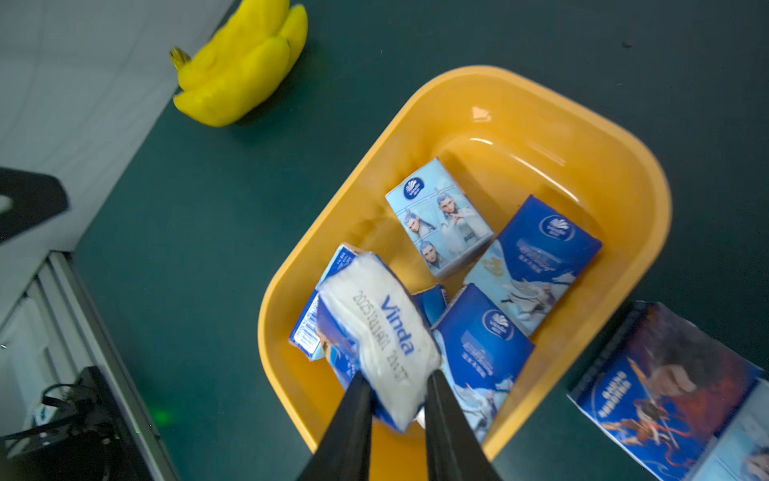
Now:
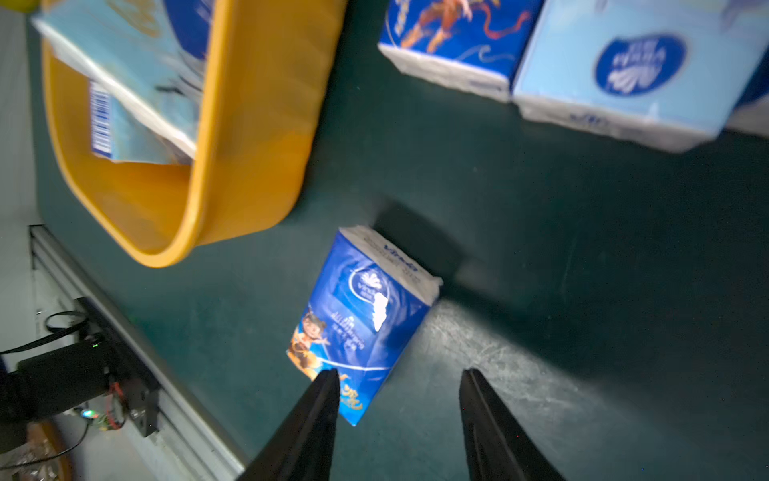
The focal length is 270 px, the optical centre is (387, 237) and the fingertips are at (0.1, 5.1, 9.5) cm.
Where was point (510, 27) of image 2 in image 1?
[681, 463]
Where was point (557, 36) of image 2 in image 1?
out of view
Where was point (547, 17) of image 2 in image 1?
[705, 471]
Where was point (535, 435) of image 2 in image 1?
out of view
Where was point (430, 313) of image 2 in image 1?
out of view
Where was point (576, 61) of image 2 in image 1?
out of view
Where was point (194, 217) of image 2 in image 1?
out of view
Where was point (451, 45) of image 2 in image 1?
[641, 450]
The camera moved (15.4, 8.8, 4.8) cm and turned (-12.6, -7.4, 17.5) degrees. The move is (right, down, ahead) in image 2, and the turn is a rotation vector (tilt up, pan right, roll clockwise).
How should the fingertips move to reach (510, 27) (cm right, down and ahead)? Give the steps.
Match in image 1: (681, 463)
Lens distortion: small, but non-square pixels can throw off triangulation
Depth ≈ 8.4 cm
Right of the camera ≈ 3.8 cm
Down from the camera ≈ -6.1 cm
Offset = (right, down, depth) - fingertips = (3.8, -6.1, 8.4) - (0.1, 5.1, 9.5) = (3.7, -11.2, -1.1) cm
Between the fingers? no
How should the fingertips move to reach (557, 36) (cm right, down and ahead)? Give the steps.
Match in image 1: out of view, so can't triangulate
Depth ≈ 7.8 cm
Right of the camera ≈ 4.9 cm
Down from the camera ≈ -5.5 cm
Offset = (right, down, depth) - fingertips = (4.9, -5.5, 7.8) - (0.1, 5.1, 9.5) = (4.8, -10.6, -1.7) cm
Between the fingers? no
